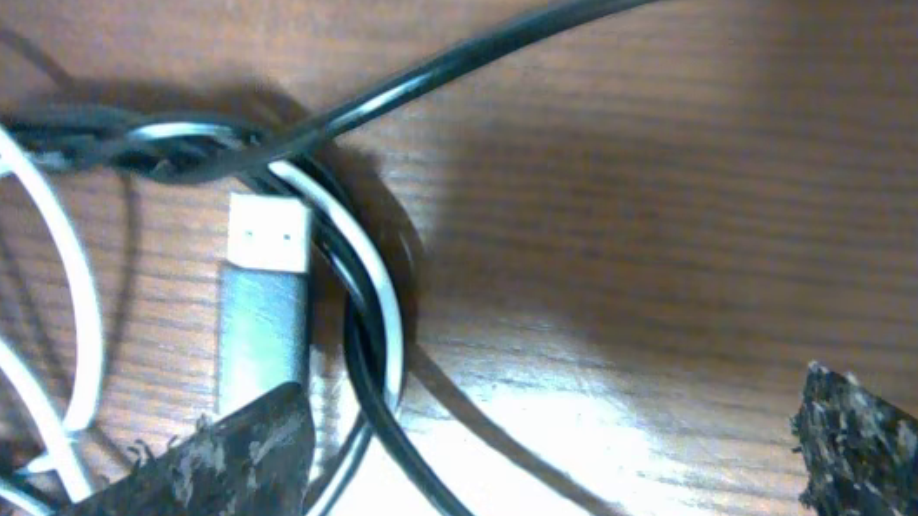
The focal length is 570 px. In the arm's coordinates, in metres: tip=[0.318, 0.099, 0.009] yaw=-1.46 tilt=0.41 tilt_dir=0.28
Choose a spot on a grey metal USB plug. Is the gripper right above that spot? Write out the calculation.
Grey metal USB plug: at (263, 282)
Going straight down, the gripper lands at: (549, 407)
Error right in the picture: about -0.056 m
Error up in the picture: about 0.025 m
Picture right, in the arm's axes = (cos(yaw), sin(yaw)) = (cos(-1.46), sin(-1.46)) = (0.111, -0.994)
Picture up, in the arm's axes = (-sin(yaw), cos(yaw)) = (0.994, 0.111)
Move = error right * picture right + error up * picture up = -0.056 * (0.111, -0.994) + 0.025 * (0.994, 0.111) = (0.019, 0.058) m
Target = tip + move = (0.318, 0.099) + (0.019, 0.058) = (0.337, 0.157) m
Length of the move = sqrt(0.019^2 + 0.058^2) = 0.061 m
Lined up (within 0.02 m)? 0.061 >= 0.02, so no
